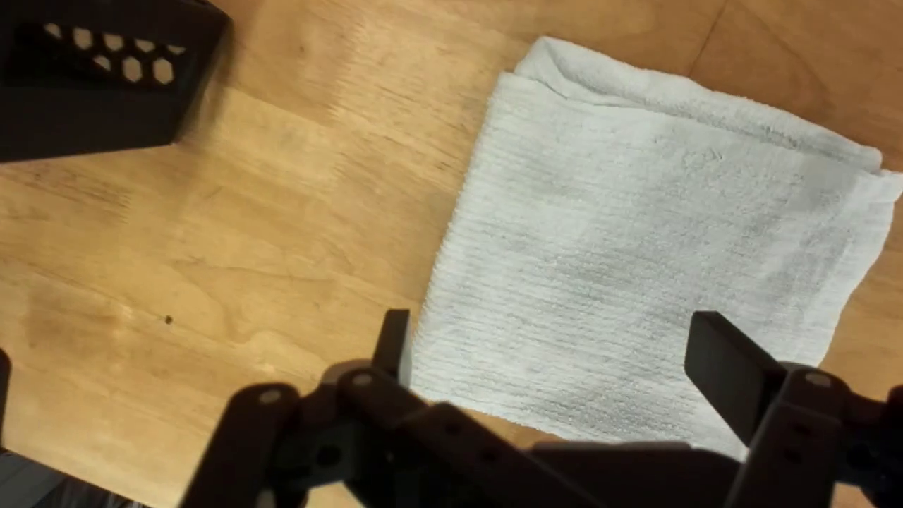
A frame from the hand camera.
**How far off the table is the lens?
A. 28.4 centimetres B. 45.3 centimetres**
A

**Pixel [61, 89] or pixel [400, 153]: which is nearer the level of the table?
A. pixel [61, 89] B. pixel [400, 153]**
B

